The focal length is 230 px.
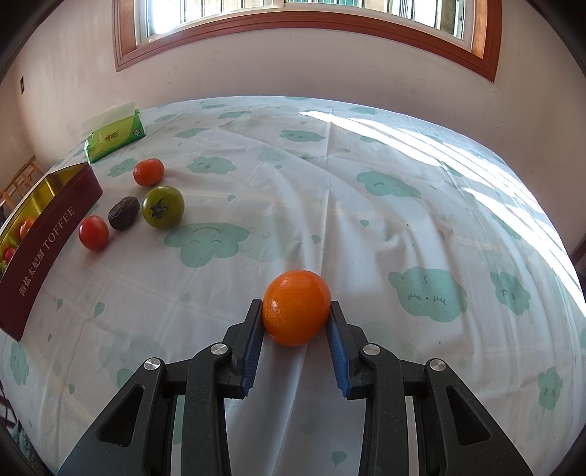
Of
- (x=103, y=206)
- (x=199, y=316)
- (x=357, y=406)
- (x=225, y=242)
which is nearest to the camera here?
(x=357, y=406)

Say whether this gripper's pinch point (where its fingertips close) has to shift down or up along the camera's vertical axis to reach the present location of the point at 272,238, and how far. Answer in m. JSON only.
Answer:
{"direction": "up", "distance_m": 0.044}

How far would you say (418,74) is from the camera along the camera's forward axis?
0.478 meters

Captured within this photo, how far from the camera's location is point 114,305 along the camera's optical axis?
0.122m

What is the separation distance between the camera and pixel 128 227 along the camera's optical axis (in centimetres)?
17.2

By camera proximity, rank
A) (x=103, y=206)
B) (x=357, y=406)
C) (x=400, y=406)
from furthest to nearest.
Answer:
(x=103, y=206)
(x=357, y=406)
(x=400, y=406)

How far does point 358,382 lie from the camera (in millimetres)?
65

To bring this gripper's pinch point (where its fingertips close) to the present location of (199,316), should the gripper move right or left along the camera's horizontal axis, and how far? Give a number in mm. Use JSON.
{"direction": "left", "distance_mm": 59}

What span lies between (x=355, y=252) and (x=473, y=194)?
22.3cm

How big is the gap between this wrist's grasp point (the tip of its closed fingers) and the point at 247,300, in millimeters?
30

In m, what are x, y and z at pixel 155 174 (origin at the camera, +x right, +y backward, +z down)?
(-0.151, -0.203, -0.080)

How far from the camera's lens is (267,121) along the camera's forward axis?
13.13 inches

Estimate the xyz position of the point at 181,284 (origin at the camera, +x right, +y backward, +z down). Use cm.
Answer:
(-7.6, -13.8, 2.5)

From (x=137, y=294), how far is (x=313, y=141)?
0.270 meters

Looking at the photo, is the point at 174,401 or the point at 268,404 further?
the point at 268,404

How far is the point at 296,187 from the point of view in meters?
0.206

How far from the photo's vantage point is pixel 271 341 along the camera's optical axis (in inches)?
4.58

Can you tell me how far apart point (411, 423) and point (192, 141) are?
39.5cm

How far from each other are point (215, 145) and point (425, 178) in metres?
0.280

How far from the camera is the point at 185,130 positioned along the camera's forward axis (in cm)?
32.7

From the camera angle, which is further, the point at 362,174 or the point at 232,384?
the point at 362,174

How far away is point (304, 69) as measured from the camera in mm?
562

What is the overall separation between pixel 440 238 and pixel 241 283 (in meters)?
0.166

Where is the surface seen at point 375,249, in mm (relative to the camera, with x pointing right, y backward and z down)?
(61, -160, 1)

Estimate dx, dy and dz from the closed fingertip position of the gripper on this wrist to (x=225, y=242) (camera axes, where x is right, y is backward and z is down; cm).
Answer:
(-5.2, -3.3, -4.1)

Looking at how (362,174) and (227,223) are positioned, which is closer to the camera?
(227,223)

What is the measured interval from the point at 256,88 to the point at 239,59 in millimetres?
133
